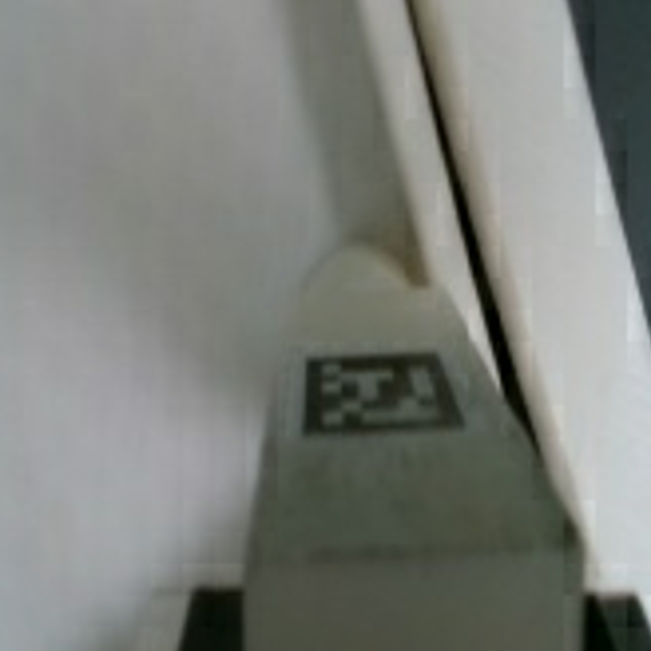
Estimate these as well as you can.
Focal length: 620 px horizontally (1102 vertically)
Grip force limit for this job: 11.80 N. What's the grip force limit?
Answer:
11.80 N
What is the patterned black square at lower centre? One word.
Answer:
Marker
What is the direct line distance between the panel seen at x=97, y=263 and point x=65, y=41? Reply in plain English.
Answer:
The 3D distance between the panel seen at x=97, y=263 and point x=65, y=41 comes to 2.7 centimeters.
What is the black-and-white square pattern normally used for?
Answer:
It lets a camera identify and track the part it is stuck on.
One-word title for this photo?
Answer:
Gripper
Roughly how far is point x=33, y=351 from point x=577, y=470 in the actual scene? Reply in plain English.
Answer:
The estimated distance from point x=577, y=470 to point x=33, y=351 is 11.6 centimeters.
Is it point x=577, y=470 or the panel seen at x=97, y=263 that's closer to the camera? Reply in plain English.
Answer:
Depth-wise, of point x=577, y=470 and the panel seen at x=97, y=263, the nearer is point x=577, y=470.
